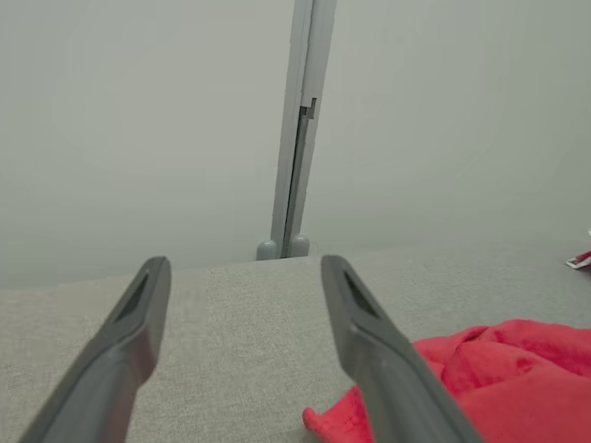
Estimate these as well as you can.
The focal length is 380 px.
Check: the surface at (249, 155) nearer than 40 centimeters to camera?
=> No
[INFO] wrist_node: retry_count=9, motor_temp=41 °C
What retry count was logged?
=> The logged retry count was 9.
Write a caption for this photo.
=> A gripper hovers near a crumpled red cloth on a grey surface.
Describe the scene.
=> Two dark gripper fingers reach over a grey, speckled surface, with a crumpled red cloth at the lower right. Behind them are pale panels with a metal post between them. A small part of a red and white item shows at the right edge.
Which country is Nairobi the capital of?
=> Kenya
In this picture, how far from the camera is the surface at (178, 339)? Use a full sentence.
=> The surface at (178, 339) appears at a camera distance of 28.3 centimeters.
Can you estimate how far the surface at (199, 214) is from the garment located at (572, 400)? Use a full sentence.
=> In the real scene, the garment located at (572, 400) and the surface at (199, 214) are separated by 52.9 centimeters, point to point.
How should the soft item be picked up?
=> Pinch a raised fold and lift gently.
